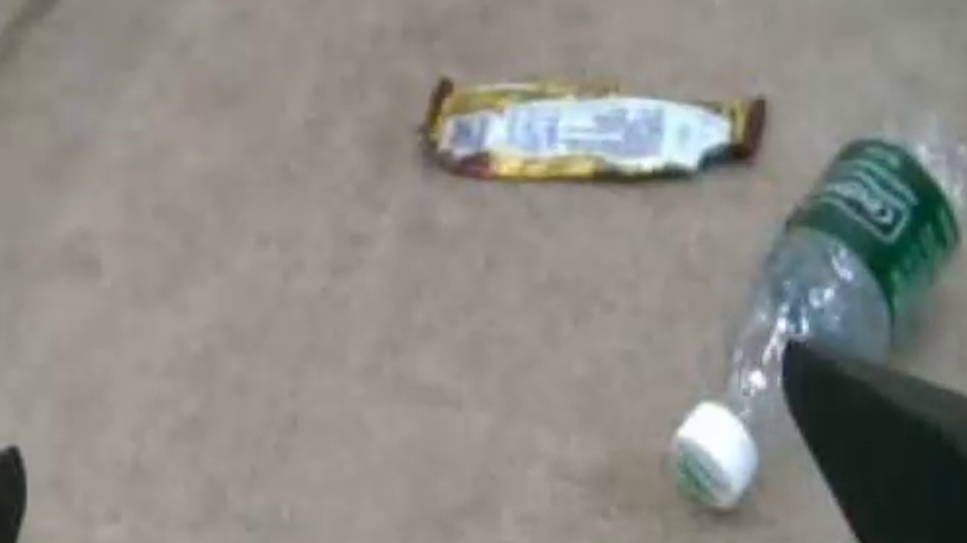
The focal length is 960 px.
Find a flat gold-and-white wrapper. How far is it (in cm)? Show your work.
Position in the image: (590, 133)
Edges: (422, 128), (760, 139)
Size in pixels = √((760 - 422)² + (139 - 128)²) = 338 px
True size ≈ 19.8 cm
Distance = focal length × true size / size in pixels = 960 × 19.8 / 338 = 56.2 cm
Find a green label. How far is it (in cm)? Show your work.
Position in the image: (878, 204)
Edges: (856, 253), (927, 172)
Size in pixels = √((927 - 856)² + (253 - 172)²) = 108 px
True size ≈ 4.5 cm
Distance = focal length × true size / size in pixels = 960 × 4.5 / 108 = 40.0 cm
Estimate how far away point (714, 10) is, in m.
0.626
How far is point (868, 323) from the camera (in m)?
0.394
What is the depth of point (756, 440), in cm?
39.2
